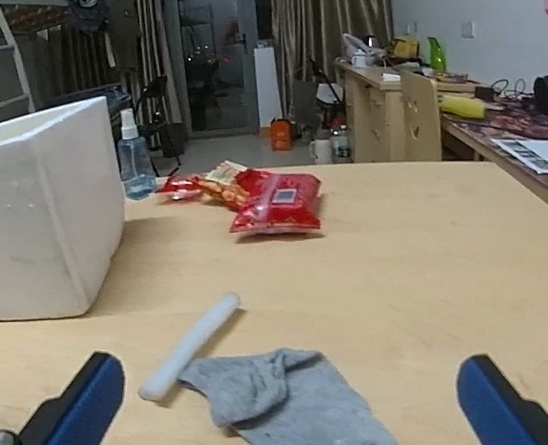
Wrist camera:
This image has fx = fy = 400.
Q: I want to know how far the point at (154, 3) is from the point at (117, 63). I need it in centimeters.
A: 70.7 centimeters
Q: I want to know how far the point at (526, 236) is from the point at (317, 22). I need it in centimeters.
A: 344.8 centimeters
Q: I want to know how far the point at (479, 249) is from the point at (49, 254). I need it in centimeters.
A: 39.0 centimeters
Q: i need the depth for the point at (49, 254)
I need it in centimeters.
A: 28.2 centimeters
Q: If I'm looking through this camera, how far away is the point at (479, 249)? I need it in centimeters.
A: 35.8 centimeters
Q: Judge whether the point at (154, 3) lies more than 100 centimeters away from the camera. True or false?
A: true
